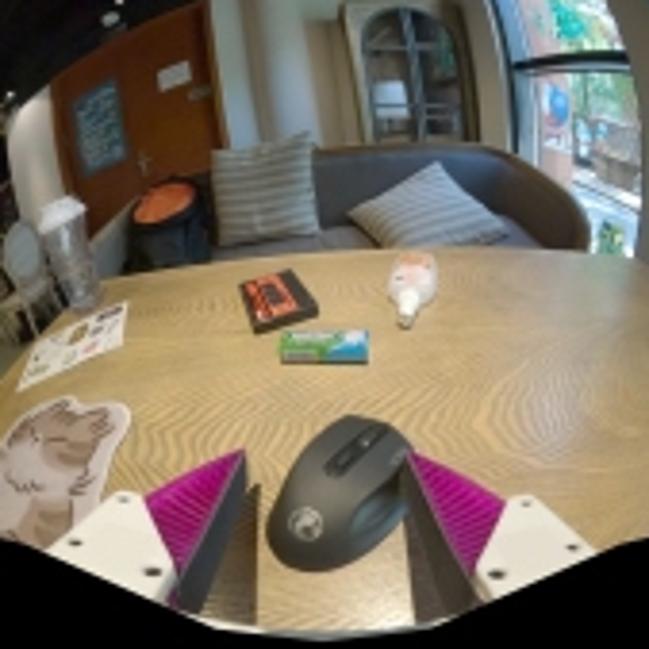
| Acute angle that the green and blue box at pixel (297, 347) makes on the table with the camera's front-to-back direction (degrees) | 75 |
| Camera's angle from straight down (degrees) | 56 |
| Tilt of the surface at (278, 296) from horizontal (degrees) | 0 |
